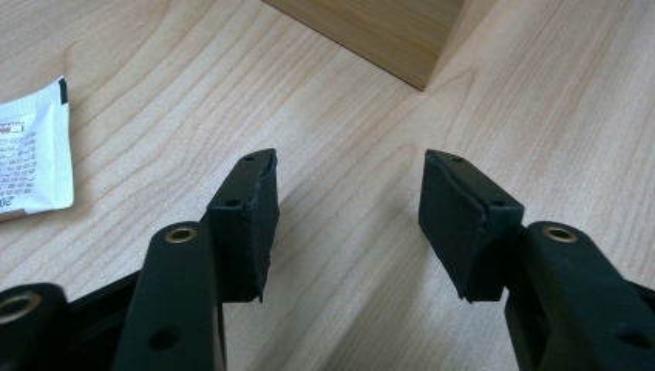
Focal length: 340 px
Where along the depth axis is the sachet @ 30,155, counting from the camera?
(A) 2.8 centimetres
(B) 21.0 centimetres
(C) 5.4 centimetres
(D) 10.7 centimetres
D
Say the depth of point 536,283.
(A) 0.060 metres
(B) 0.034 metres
A
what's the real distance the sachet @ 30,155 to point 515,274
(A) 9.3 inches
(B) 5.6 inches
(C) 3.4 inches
B
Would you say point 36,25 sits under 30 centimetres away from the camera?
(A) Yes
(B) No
A
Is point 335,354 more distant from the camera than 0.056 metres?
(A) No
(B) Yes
B
